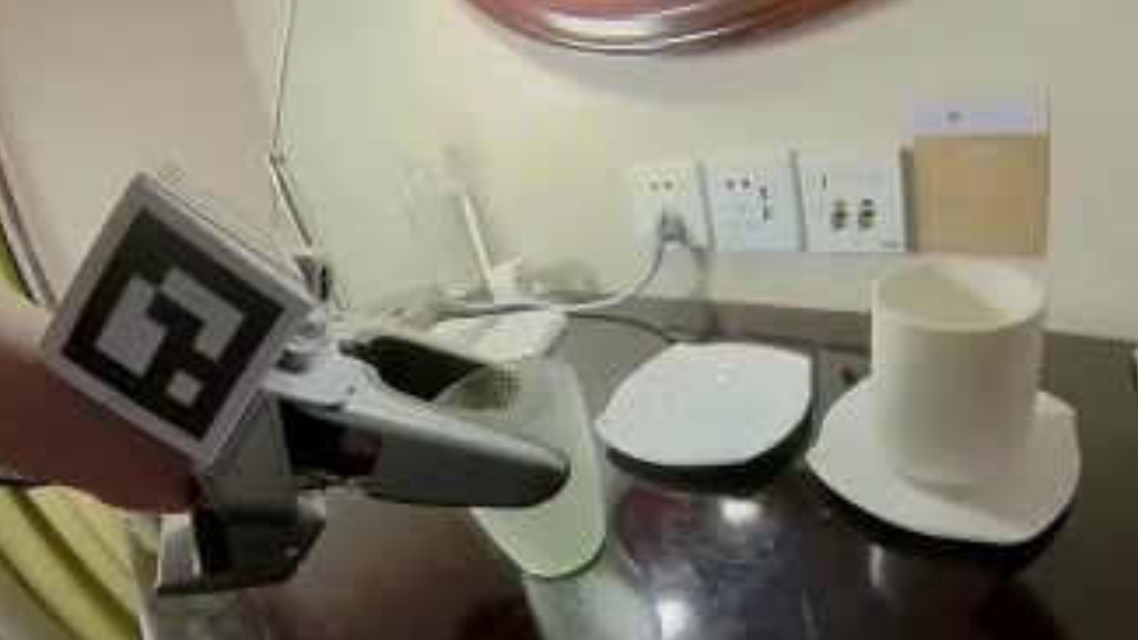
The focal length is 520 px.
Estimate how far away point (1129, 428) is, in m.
0.244
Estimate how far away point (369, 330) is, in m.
0.240
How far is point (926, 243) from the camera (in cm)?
39.2
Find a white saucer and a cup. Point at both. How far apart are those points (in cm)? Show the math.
White saucer: pixel (698, 403), depth ≈ 36.3 cm
Cup: pixel (996, 337), depth ≈ 19.4 cm
Gap across the image ≈ 11.3 cm
Depth gap = 36.3 - 19.4 = 16.9 cm
Straight-line distance = sqrt(gap across the image^2 + depth gap^2) = sqrt(11.3^2 + 16.9^2) = 20.3 cm
